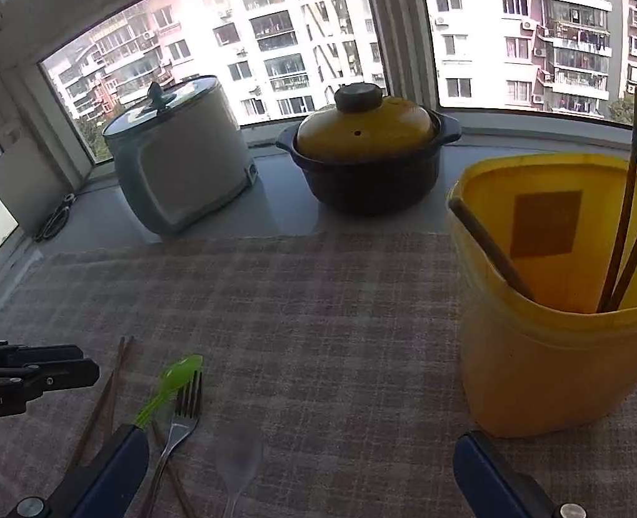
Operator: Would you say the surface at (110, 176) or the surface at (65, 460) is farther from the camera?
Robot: Ranking the surface at (110, 176) and the surface at (65, 460) by depth, the farther comes out as the surface at (110, 176).
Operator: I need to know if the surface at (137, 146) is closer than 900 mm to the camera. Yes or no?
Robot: Yes
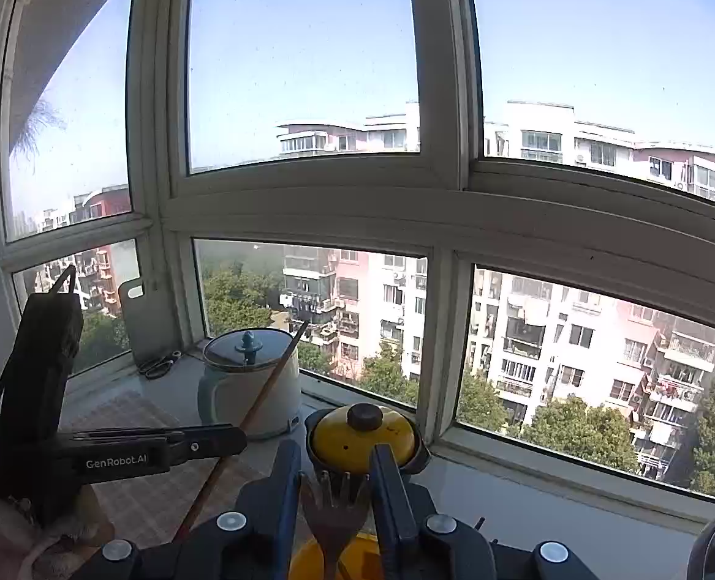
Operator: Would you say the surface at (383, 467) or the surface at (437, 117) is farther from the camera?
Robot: Ranking the surface at (383, 467) and the surface at (437, 117) by depth, the farther comes out as the surface at (437, 117).
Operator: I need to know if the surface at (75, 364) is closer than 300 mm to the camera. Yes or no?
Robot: No
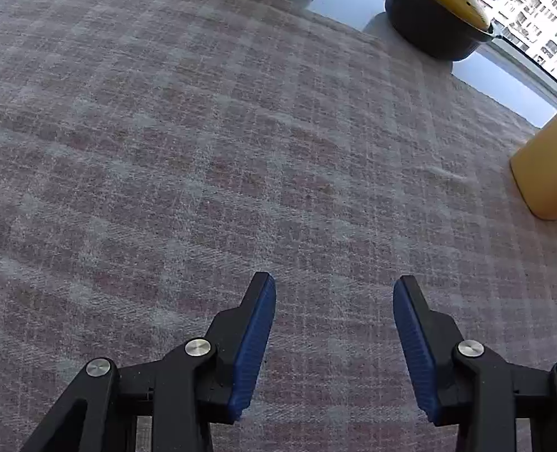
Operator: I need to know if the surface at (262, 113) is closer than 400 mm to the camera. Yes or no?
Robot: Yes
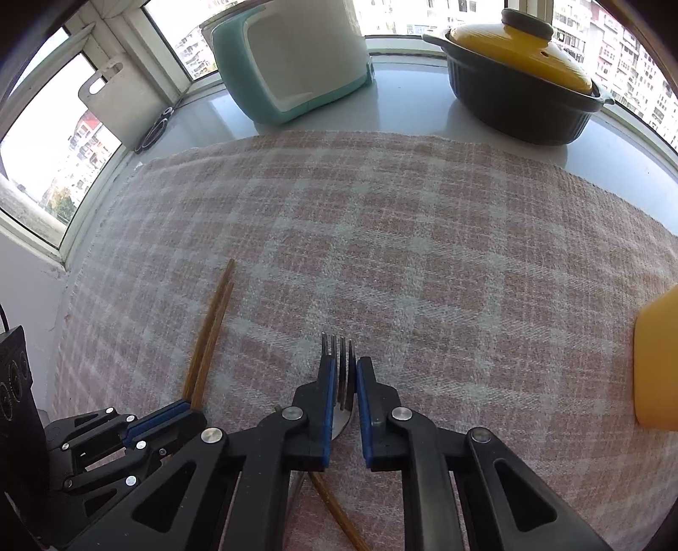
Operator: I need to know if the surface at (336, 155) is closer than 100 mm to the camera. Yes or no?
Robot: No
